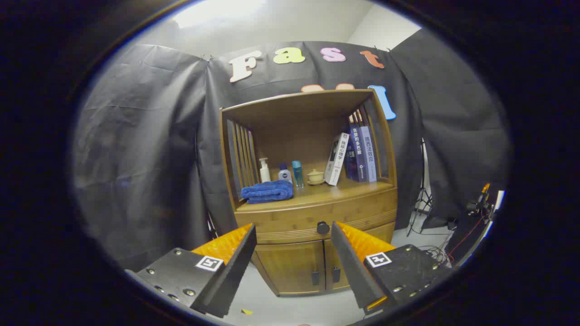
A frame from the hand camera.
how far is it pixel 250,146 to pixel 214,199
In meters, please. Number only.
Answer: 0.425
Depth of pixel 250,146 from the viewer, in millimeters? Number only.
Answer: 725
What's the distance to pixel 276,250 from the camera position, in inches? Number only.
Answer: 16.8
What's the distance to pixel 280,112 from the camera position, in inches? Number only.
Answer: 22.3
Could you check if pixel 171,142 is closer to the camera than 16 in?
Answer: No
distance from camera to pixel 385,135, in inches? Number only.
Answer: 16.5
